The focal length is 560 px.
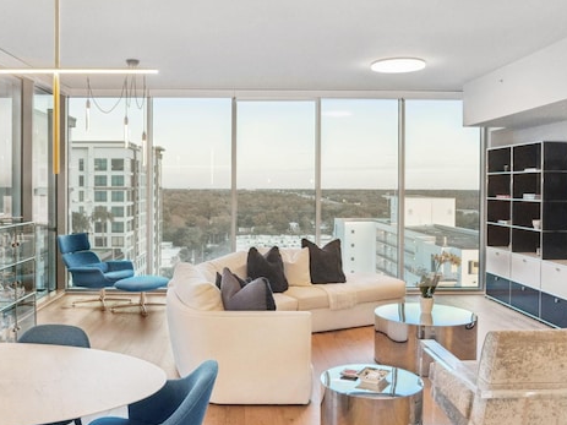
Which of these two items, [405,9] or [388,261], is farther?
[388,261]

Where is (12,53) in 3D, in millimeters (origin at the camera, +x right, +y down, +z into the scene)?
(-2613, -1536, 5284)

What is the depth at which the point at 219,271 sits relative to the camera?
545 centimetres

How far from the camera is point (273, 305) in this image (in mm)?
4084

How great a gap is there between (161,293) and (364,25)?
455 centimetres

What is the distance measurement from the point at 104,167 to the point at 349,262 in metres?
3.57

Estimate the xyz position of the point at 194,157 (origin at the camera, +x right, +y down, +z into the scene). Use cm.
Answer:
(-121, -75, 757)

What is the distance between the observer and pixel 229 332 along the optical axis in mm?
3771

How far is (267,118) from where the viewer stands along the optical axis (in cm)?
760

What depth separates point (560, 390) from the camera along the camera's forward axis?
2782mm

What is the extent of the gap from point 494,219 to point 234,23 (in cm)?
457

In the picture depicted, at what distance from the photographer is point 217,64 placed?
587 cm

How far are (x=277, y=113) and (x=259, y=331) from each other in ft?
14.4

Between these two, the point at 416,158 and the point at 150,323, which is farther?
the point at 416,158

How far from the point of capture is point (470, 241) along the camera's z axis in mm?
7947

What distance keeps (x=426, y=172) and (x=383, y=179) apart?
0.59 metres

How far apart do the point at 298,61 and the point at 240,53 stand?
0.68 meters

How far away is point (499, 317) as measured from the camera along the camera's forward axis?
642 centimetres

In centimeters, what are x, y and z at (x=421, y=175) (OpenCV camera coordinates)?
(188, -50, 778)

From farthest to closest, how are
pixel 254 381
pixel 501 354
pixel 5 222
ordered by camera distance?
pixel 5 222, pixel 254 381, pixel 501 354

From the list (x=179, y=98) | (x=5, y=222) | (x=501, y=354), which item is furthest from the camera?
(x=179, y=98)

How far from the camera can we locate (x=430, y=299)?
488cm

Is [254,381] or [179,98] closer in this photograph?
[254,381]
